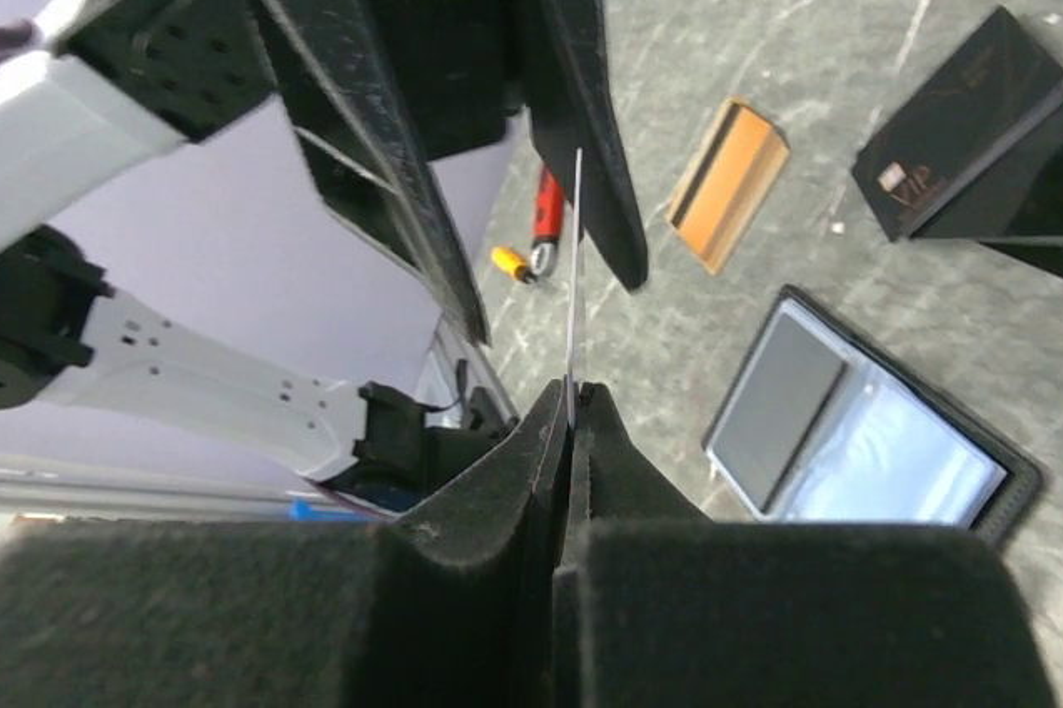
Input: How does the black card seen at (992, 91) compare with the orange-gold card seen at (731, 172) in distance from the camera? Select closer or farther.
a. closer b. farther
Output: a.
Input: Does the orange-gold card seen at (731, 172) have a width larger than 0.2 metres?
a. Yes b. No
Output: b.
Input: Is the black card seen at (992, 91) on the right-hand or left-hand side of the orange-gold card seen at (731, 172) in this picture?
a. left b. right
Output: b.
